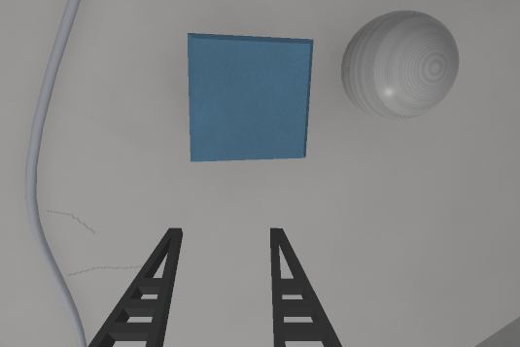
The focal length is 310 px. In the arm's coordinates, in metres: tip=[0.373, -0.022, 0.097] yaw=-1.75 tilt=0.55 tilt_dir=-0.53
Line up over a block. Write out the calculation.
Block: pixel (248, 96)
Where the gripper would land: (219, 204)
Error right in the image: about 0.005 m
Error up in the image: about 0.050 m
Image right, in the arm's axes = (cos(yaw), sin(yaw)) = (cos(-1.75), sin(-1.75)) = (-0.178, -0.984)
Image up, in the arm's axes = (-sin(yaw), cos(yaw)) = (0.984, -0.178)
Move = error right * image right + error up * image up = 0.005 * (-0.178, -0.984) + 0.050 * (0.984, -0.178) = (0.048, -0.014) m
Target = tip + move = (0.373, -0.022) + (0.048, -0.014) = (0.421, -0.036) m
Distance to move = sqrt(0.048^2 + (-0.014)^2) = 0.050 m
Already lined up (within 0.02 m)? 0.050 >= 0.02, so no
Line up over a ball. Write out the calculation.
Ball: pixel (399, 65)
Where the gripper would land: (219, 204)
Error right in the image: about 0.054 m
Error up in the image: about 0.060 m
Image right, in the arm's axes = (cos(yaw), sin(yaw)) = (cos(-1.75), sin(-1.75)) = (-0.178, -0.984)
Image up, in the arm's axes = (-sin(yaw), cos(yaw)) = (0.984, -0.178)
Move = error right * image right + error up * image up = 0.054 * (-0.178, -0.984) + 0.060 * (0.984, -0.178) = (0.049, -0.064) m
Target = tip + move = (0.373, -0.022) + (0.049, -0.064) = (0.422, -0.086) m
Distance to move = sqrt(0.049^2 + (-0.064)^2) = 0.081 m
Already lined up (within 0.02 m)? 0.081 >= 0.02, so no
